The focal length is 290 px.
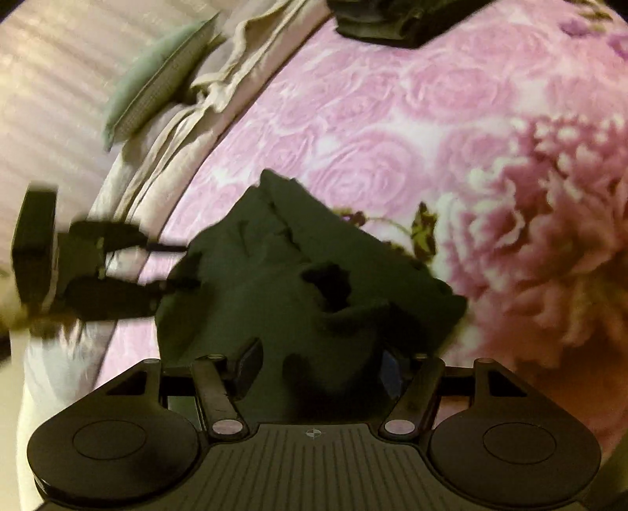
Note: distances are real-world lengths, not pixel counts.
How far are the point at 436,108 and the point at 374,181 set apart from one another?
0.326 ft

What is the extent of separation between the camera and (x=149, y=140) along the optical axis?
543 millimetres

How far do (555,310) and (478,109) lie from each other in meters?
0.179

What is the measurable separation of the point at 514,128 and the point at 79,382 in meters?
1.086

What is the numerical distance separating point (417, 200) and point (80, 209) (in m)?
1.908

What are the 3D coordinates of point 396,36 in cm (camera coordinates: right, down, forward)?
(11.2, -30.8, 27.4)

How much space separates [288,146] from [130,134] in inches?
17.35

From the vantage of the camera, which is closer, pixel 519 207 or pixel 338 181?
pixel 519 207

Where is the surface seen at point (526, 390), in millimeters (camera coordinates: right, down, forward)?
(63, 33, 63)

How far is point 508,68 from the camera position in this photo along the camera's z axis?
180 mm

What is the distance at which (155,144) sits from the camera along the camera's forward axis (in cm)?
53.5

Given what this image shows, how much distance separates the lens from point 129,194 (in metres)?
0.562

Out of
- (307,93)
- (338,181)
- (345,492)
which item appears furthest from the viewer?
(307,93)

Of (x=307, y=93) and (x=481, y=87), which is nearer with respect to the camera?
(x=481, y=87)

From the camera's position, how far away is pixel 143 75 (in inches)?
18.06

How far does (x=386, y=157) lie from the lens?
0.797 ft

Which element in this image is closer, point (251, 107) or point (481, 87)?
point (481, 87)

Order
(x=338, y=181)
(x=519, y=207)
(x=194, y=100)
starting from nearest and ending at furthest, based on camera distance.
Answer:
(x=519, y=207)
(x=338, y=181)
(x=194, y=100)

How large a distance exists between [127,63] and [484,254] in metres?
1.773

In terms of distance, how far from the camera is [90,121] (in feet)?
3.625

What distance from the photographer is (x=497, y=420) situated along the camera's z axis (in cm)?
5.3

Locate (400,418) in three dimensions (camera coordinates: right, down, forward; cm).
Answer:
(2.1, 3.3, 6.0)

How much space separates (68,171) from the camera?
1.183m
